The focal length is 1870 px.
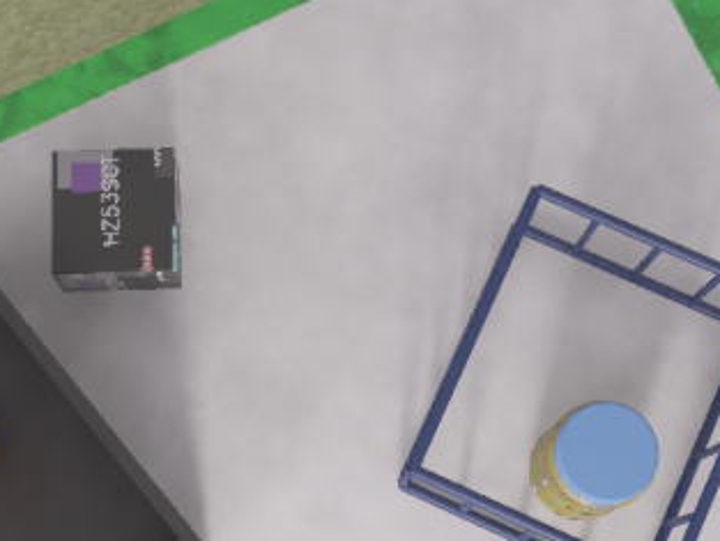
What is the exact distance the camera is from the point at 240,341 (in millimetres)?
1372

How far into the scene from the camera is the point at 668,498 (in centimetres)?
136.0

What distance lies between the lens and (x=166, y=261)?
4.309 feet

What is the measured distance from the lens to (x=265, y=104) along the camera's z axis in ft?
4.62

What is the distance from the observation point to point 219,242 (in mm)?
1386

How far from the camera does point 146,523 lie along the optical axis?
1340mm
